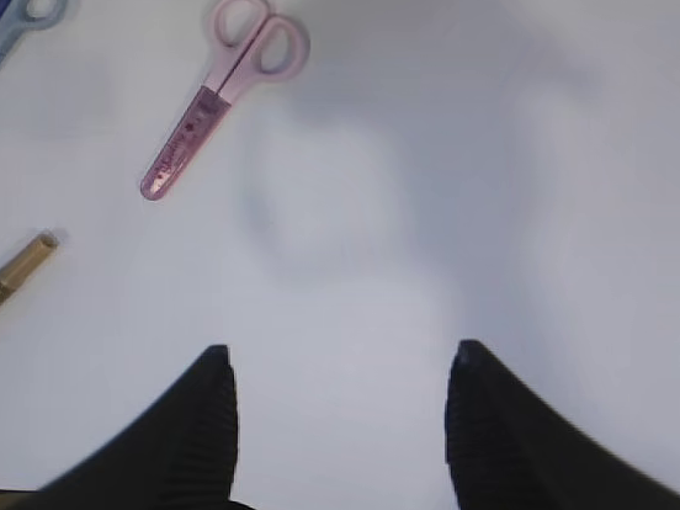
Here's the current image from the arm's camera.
depth separation the point at x=206, y=368 to the point at x=543, y=349	9 inches
the point at x=577, y=64 to the point at x=543, y=349 straight line	6 inches
depth at the point at x=331, y=57	12 inches
